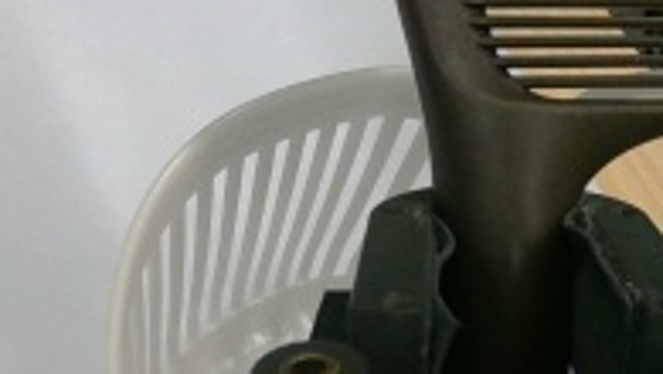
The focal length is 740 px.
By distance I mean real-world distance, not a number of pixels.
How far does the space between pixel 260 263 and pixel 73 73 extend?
0.101 meters

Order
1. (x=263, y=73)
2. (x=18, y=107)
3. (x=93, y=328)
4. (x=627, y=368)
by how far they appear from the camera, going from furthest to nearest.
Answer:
(x=263, y=73), (x=18, y=107), (x=93, y=328), (x=627, y=368)

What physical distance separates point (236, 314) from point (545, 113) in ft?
0.409

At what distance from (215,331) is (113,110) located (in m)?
0.084

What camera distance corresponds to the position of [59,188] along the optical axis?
21.9 centimetres

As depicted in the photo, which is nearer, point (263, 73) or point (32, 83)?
point (32, 83)

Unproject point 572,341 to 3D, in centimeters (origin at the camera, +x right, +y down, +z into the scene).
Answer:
(3.0, 1.9, 8.7)

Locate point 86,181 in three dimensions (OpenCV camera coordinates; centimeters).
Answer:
(-6.8, -0.1, 22.1)

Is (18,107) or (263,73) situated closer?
(18,107)

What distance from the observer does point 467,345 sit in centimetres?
8.8

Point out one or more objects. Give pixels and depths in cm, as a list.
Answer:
- dark brown plastic comb (521, 144): 8.5 cm

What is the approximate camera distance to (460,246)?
3.48 inches

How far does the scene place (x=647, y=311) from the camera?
0.067 metres

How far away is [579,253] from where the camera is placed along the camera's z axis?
0.277 ft

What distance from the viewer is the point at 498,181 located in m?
0.086

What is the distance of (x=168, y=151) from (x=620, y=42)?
170mm

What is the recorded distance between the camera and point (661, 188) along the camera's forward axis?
300 millimetres

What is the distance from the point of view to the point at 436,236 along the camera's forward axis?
89mm
